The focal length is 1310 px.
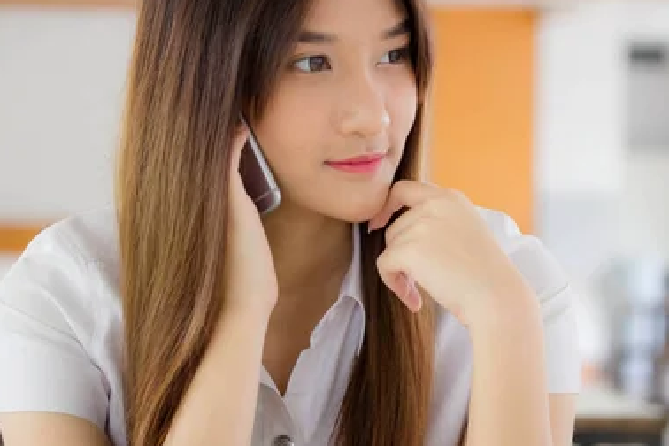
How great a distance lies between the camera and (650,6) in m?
9.90

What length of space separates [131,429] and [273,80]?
41cm

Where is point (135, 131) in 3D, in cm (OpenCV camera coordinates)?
(-22, -10, 145)

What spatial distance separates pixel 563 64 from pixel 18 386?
9.00m

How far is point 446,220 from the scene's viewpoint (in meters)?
1.47

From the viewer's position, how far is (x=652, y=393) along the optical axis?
29.3 ft

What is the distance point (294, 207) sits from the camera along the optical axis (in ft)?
5.23

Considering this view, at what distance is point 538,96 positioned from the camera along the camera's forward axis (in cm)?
985

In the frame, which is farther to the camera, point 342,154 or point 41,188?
point 41,188

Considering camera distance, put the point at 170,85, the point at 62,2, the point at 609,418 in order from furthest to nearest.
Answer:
the point at 62,2, the point at 609,418, the point at 170,85

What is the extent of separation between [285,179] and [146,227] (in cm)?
16

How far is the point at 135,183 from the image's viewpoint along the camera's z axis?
4.76 feet

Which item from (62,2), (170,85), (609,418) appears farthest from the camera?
(62,2)

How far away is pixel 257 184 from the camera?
1.50 metres

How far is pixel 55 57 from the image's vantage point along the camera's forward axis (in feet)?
31.2

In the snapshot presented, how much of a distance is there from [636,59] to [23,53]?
20.2 ft

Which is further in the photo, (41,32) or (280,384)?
(41,32)

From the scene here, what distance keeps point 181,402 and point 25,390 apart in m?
0.16

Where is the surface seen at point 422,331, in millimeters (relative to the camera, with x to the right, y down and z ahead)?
(102, 127, 1530)

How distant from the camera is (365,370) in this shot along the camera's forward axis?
153cm

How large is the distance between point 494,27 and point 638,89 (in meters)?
4.09

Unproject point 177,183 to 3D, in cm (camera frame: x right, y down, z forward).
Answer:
(-17, -4, 142)

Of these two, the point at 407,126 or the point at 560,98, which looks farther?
the point at 560,98
